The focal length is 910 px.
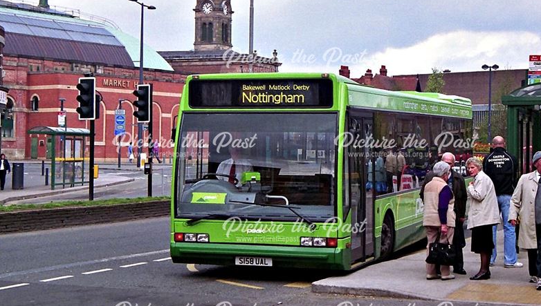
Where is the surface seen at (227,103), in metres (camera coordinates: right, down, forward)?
(-0.61, -0.72, 13.10)

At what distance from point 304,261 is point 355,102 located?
246cm

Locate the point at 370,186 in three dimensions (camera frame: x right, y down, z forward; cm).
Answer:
(149, 51, 1351)

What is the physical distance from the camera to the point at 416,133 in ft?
53.1

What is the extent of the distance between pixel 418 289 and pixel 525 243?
1455mm

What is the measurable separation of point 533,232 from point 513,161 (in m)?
2.25

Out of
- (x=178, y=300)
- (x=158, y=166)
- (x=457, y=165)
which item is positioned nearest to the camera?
(x=178, y=300)

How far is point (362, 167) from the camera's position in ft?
43.1

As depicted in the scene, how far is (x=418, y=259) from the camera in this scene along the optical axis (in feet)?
48.2

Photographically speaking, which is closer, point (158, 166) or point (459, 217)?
point (459, 217)

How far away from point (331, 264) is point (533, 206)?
110 inches

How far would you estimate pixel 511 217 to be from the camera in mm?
11565

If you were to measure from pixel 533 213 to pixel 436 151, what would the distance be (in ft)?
20.3

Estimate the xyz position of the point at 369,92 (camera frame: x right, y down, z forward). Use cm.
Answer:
(152, -93, 1384)

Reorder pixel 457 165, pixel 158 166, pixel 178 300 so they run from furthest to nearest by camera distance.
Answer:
pixel 158 166 → pixel 457 165 → pixel 178 300

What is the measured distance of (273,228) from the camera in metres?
12.4

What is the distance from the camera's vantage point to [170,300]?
1134 centimetres

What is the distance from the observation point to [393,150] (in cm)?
1479

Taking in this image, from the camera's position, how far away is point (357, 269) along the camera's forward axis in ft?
43.3

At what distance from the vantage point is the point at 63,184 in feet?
138

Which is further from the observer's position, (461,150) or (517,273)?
(461,150)

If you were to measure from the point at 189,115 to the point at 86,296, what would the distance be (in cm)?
307

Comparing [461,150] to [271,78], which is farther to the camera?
[461,150]
